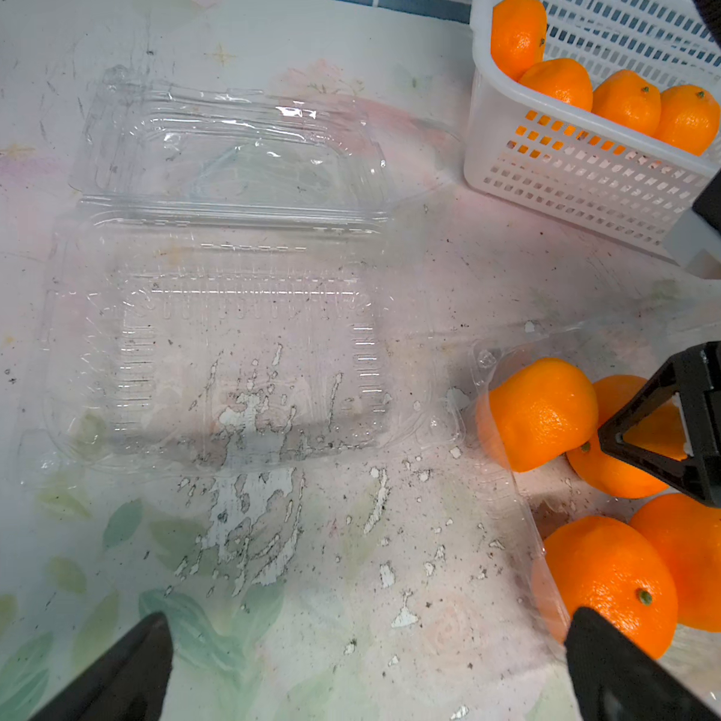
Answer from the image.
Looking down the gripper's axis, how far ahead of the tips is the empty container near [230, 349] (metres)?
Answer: About 0.191 metres, forward only.
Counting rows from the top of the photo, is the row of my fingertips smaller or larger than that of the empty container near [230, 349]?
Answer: The row number is larger for the fingertips.
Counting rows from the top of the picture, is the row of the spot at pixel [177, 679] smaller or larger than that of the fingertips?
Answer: The row number is larger for the spot at pixel [177, 679].
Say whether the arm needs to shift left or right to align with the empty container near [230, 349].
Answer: Hmm, left.
